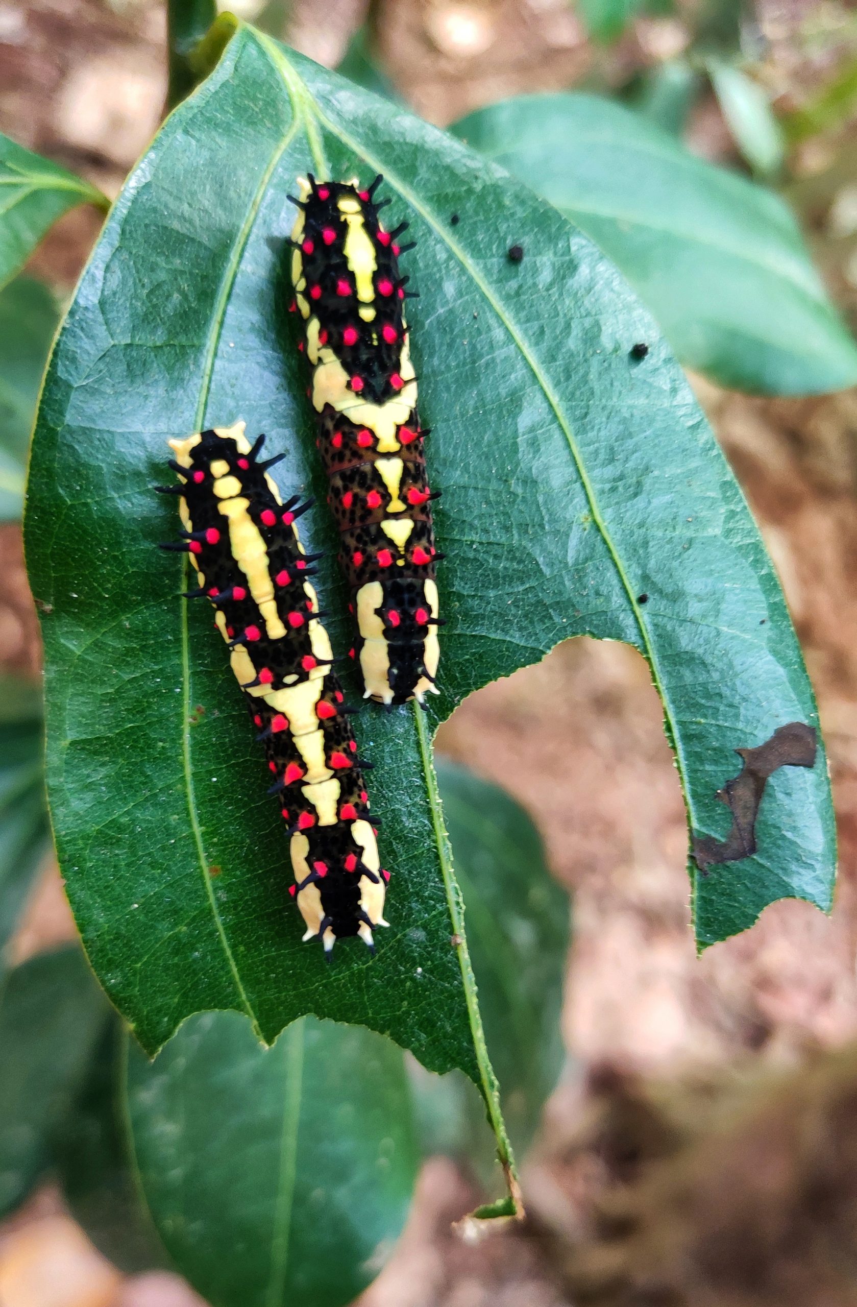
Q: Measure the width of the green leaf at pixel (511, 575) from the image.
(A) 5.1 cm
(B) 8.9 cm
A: (A) 5.1 cm
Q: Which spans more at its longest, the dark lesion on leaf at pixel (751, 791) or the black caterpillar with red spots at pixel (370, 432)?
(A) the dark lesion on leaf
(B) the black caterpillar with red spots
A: (B) the black caterpillar with red spots
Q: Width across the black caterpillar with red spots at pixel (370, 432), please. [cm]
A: 0.8 cm
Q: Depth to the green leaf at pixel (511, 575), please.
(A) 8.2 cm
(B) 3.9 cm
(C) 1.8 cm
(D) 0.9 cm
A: (A) 8.2 cm
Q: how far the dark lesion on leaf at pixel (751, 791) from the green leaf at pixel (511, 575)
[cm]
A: 2.3 cm
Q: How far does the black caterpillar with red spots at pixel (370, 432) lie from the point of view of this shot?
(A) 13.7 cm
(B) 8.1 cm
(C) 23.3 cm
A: (B) 8.1 cm
